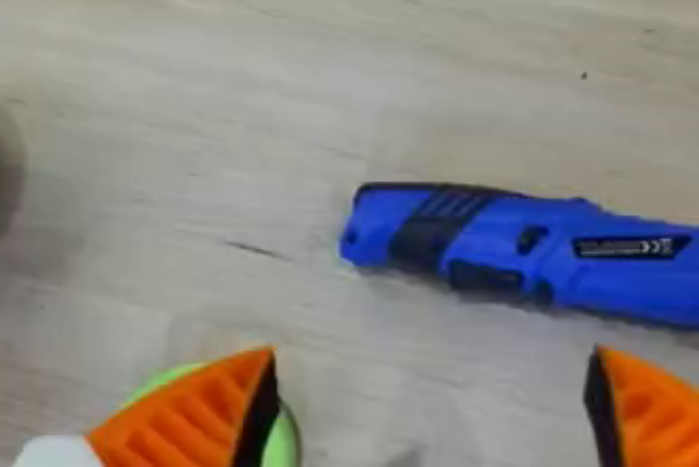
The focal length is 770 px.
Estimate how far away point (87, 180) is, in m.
0.428
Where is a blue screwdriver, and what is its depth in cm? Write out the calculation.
Pixel: (564, 248)
Opposite edges: (579, 309), (595, 204)
Apparent size = √((595 − 579)² + (309 − 204)²) = 106 px
Physical size ≈ 5.0 cm
Depth = focal length × physical size / apparent size = 770 × 5.0 / 106 = 36.3 cm
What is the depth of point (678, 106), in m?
0.416
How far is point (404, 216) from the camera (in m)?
0.367
